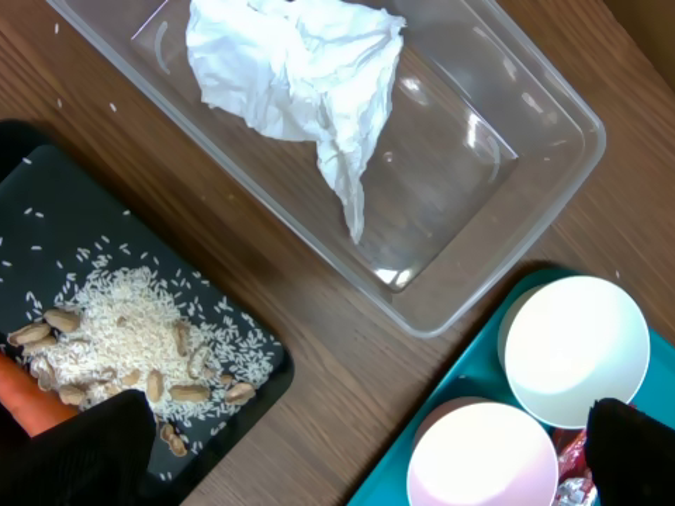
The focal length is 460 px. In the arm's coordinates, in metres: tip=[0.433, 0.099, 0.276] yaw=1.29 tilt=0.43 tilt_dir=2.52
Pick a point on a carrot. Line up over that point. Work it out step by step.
Carrot: pixel (40, 412)
Where the gripper would land: (318, 278)
Gap right in the picture: about -0.200 m
Gap up in the picture: about -0.095 m
Picture right, in the arm's axes = (cos(yaw), sin(yaw)) = (cos(1.29), sin(1.29)) = (0.277, 0.961)
Picture up, in the arm's axes = (-sin(yaw), cos(yaw)) = (-0.961, 0.277)
Move = gap right * picture right + gap up * picture up = -0.200 * (0.277, 0.961) + (-0.095) * (-0.961, 0.277) = (0.036, -0.219) m
New position = tip + move = (0.433, 0.099) + (0.036, -0.219) = (0.469, -0.120) m
Distance to move = sqrt(0.036^2 + (-0.219)^2) = 0.222 m
Lined up before moving (within 0.02 m)? 0.222 >= 0.02, so no
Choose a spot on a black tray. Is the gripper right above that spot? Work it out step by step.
Black tray: pixel (11, 174)
Where the gripper would land: (318, 278)
Gap right in the picture: about -0.227 m
Gap up in the picture: about 0.077 m
Picture right, in the arm's axes = (cos(yaw), sin(yaw)) = (cos(1.29), sin(1.29)) = (0.277, 0.961)
Picture up, in the arm's axes = (-sin(yaw), cos(yaw)) = (-0.961, 0.277)
Move = gap right * picture right + gap up * picture up = -0.227 * (0.277, 0.961) + 0.077 * (-0.961, 0.277) = (-0.137, -0.197) m
New position = tip + move = (0.433, 0.099) + (-0.137, -0.197) = (0.296, -0.098) m
Distance to move = sqrt((-0.137)^2 + (-0.197)^2) = 0.240 m
Lined up (within 0.02 m)? 0.240 >= 0.02, so no
